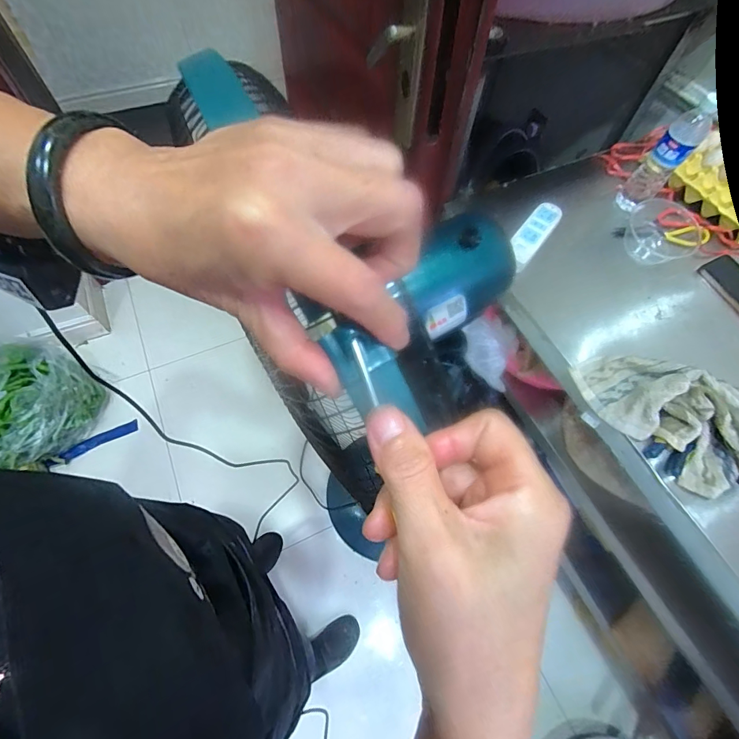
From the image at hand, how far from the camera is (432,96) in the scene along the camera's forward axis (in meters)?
0.70

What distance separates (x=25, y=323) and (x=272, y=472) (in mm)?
1088

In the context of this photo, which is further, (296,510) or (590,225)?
(296,510)

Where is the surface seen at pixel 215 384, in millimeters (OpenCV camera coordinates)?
(-637, 61, 1623)

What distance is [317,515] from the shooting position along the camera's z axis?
1321 mm

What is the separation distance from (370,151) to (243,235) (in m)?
0.06

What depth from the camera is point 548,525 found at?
14.0cm

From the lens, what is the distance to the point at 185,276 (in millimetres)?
149

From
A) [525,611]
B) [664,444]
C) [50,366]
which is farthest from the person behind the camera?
[50,366]

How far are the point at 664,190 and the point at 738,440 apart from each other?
0.59 m

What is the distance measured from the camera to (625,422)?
24.56 inches

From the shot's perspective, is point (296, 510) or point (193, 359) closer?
point (296, 510)

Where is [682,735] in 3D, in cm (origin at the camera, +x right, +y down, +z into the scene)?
(77.0, 90.1, 96.4)

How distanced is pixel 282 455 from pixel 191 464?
31.9 cm

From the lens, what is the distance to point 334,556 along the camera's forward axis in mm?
1279

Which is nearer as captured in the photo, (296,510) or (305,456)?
(296,510)

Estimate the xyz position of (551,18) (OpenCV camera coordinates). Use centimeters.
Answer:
(35.4, -68.1, 76.1)

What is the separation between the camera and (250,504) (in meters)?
1.40

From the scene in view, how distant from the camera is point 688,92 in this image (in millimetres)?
1090

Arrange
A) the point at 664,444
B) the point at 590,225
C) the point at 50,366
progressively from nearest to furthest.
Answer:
the point at 664,444
the point at 590,225
the point at 50,366

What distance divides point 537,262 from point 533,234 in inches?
11.80

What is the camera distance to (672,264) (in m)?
0.84

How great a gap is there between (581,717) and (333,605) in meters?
0.78
